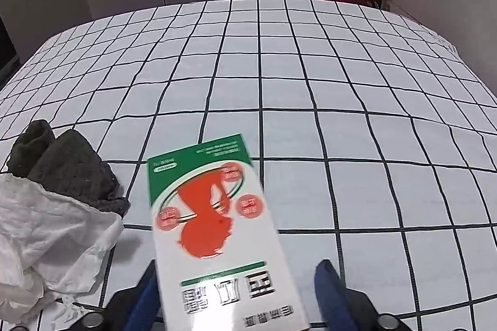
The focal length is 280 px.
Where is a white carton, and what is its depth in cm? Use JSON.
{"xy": [234, 315], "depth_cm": 9.1}
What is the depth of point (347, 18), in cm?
30.1
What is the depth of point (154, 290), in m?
0.101
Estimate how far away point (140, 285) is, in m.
0.095
